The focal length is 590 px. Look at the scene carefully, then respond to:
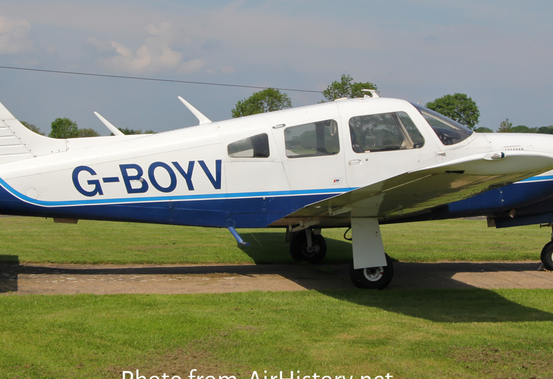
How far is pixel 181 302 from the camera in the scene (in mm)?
7321

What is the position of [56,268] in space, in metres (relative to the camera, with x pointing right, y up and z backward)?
(-3.51, -1.27, -9.38)

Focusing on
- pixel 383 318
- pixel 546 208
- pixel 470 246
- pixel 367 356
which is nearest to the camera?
pixel 367 356

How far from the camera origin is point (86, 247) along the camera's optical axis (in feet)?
36.7

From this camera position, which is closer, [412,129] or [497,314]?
[497,314]

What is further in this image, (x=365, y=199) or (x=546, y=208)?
(x=546, y=208)

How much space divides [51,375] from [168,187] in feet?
12.8

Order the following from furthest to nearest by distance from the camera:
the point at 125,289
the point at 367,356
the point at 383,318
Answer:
the point at 125,289, the point at 383,318, the point at 367,356

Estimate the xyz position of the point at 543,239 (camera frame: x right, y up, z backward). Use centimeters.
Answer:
(580, -109, -1307)

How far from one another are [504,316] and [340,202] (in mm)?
2262

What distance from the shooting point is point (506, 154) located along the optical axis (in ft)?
19.3

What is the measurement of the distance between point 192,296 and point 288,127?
268 centimetres

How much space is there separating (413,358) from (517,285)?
13.0 feet

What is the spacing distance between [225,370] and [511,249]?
8131 millimetres

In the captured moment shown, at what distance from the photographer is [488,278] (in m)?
9.19

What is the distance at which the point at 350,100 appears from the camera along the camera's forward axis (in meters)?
8.66

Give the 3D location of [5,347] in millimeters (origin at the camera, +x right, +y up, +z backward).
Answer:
(-2519, -1464, -5456)

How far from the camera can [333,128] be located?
8314mm

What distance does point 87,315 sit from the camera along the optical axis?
6.57 metres

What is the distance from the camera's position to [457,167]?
600 cm

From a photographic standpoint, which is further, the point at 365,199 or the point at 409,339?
the point at 365,199

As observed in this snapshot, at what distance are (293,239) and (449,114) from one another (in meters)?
39.9

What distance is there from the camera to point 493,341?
5859 mm
